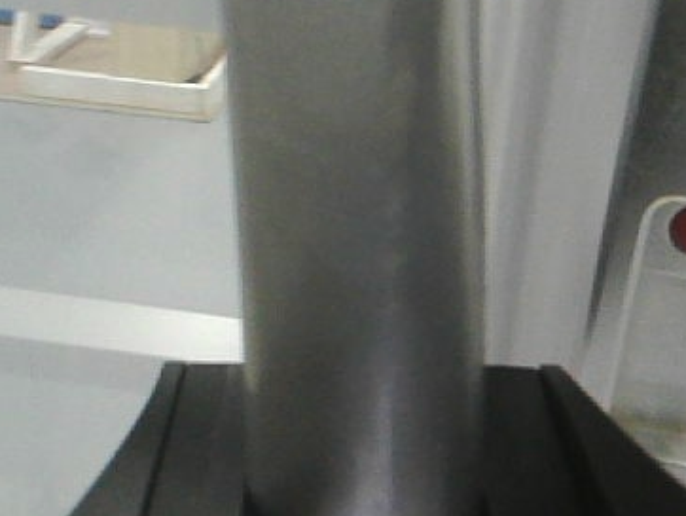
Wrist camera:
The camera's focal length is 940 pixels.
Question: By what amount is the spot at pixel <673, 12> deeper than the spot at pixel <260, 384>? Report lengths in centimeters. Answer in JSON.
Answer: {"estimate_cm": 9.0}

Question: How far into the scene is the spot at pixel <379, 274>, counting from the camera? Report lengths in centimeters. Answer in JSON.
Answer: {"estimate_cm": 7.7}

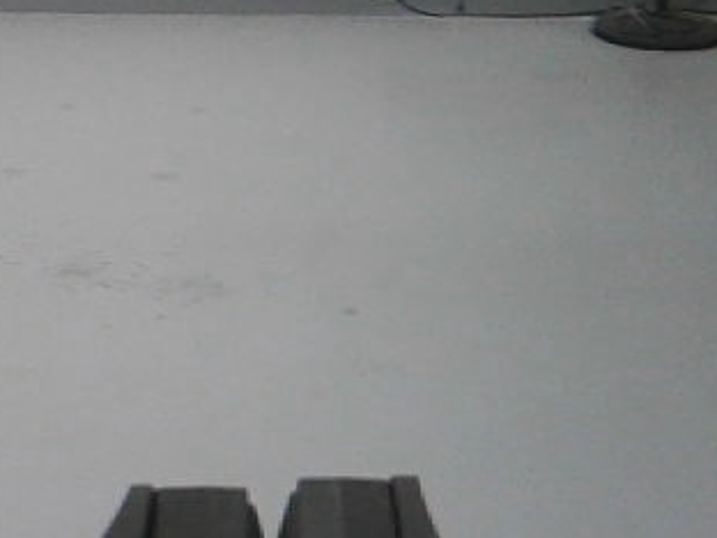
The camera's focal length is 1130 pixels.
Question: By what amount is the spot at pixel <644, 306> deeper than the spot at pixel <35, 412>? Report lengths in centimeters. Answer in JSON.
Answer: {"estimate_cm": 32.9}

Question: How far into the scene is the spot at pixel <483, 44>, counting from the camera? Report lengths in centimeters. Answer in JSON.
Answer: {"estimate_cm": 334.3}

